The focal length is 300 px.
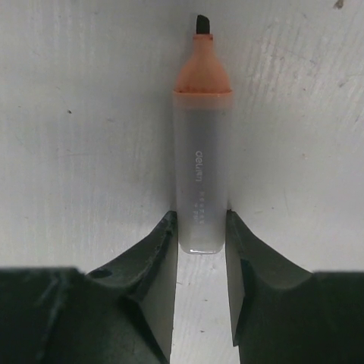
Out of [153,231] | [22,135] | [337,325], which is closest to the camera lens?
[337,325]

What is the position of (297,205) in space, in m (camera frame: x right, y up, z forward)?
(0.058, -0.012, 0.143)

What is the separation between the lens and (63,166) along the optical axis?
5.65 inches

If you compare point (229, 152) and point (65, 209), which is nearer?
point (229, 152)

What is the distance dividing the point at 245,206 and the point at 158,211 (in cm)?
4.4

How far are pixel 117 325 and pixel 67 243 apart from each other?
12.3 cm

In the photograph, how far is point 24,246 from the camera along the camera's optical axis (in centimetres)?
16.8

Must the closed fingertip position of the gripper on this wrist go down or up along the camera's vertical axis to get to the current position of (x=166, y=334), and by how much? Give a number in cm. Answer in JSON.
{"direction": "down", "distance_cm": 3.0}

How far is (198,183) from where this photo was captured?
12.8cm

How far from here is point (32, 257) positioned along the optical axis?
0.562 feet

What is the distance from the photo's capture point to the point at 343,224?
0.481 feet

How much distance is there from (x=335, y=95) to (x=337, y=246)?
81 mm

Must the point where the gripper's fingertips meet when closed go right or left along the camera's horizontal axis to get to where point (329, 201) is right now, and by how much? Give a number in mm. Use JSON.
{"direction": "right", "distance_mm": 63}

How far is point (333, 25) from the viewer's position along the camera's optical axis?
0.107 metres

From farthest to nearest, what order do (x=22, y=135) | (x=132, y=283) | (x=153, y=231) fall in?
(x=22, y=135), (x=153, y=231), (x=132, y=283)

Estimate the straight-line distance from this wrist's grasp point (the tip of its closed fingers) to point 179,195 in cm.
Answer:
2.2

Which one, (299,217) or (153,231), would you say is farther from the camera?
(299,217)

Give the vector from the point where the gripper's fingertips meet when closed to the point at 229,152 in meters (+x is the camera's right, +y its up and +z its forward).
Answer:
(0.010, 0.032, -0.019)

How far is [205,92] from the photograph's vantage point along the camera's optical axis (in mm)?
111

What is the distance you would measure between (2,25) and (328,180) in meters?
0.151

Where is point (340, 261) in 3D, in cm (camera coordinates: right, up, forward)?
(8.8, -4.4, 15.7)

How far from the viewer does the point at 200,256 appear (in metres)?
0.163

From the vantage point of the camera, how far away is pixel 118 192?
0.148 meters

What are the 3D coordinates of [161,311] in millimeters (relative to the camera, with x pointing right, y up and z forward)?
(-6, -35, 81)

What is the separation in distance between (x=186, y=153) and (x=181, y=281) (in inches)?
3.36

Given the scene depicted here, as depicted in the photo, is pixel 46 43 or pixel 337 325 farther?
pixel 46 43

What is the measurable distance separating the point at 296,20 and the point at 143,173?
0.296 ft
